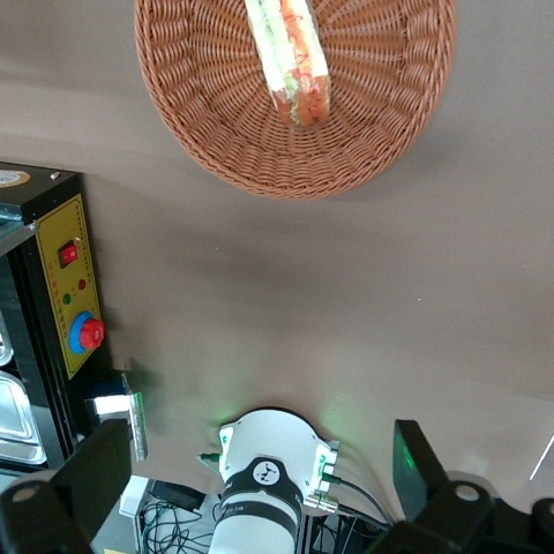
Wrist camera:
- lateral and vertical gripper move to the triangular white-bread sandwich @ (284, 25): right by 0.2 cm, up by 22.8 cm
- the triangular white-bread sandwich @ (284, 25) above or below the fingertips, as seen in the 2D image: above
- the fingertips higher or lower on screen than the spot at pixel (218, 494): higher
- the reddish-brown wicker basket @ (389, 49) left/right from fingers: right by 10.3 cm
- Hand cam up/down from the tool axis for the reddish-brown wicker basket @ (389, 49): up
